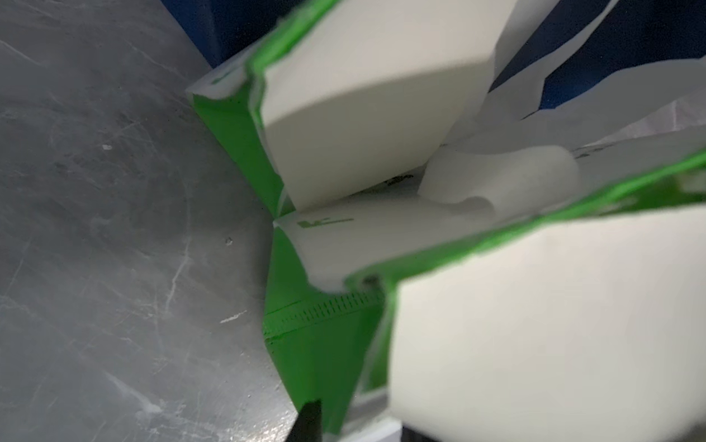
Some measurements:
distance from camera to the spot at pixel (93, 415)?
(A) 215.5 centimetres (B) 106.1 centimetres (C) 25.7 centimetres (D) 52.3 centimetres
C
Checking: how far is the spot at pixel (169, 17) from my camera right now?
(A) 296.4 centimetres (B) 63.2 centimetres (C) 29.2 centimetres (D) 136.8 centimetres
C
What distance separates the spot at pixel (434, 426) from the camera?
(A) 6.5 centimetres (B) 12.8 centimetres (C) 9.2 centimetres
A
how far is the spot at pixel (132, 145) from the spot at pixel (46, 294) in real life
(A) 17.3 centimetres (B) 10.7 centimetres
B
